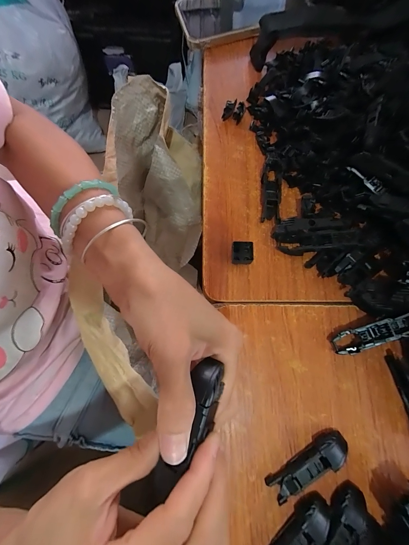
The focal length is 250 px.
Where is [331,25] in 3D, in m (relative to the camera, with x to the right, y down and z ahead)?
(0.146, -0.285, 0.290)

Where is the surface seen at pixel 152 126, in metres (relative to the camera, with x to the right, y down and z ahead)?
(-0.076, -0.213, 0.365)

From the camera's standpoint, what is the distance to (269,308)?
24.2cm

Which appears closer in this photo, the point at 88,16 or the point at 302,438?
the point at 302,438

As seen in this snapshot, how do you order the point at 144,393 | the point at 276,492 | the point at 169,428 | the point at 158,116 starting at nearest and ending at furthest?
the point at 169,428 → the point at 276,492 → the point at 144,393 → the point at 158,116

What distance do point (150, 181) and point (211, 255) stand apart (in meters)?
0.171

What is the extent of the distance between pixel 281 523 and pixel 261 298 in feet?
0.594

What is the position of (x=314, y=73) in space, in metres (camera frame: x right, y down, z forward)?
(0.120, -0.216, 0.272)

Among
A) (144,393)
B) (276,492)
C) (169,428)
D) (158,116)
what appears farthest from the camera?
(158,116)

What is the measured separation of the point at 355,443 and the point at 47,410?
0.341m

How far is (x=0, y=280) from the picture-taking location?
0.719ft

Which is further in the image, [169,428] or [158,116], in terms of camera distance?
[158,116]

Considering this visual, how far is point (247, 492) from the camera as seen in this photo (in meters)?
0.206

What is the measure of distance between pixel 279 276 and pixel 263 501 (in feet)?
0.622

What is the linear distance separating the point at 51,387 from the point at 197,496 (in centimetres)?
27.3

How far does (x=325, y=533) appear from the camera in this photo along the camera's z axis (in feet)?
0.618

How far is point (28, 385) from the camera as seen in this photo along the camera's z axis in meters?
0.299

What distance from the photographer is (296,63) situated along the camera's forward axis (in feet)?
0.967

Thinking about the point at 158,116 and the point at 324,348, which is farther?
the point at 158,116

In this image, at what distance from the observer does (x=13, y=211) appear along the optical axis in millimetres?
242

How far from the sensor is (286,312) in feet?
0.789

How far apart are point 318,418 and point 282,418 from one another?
3.1cm

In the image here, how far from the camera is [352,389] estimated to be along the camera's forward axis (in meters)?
0.224
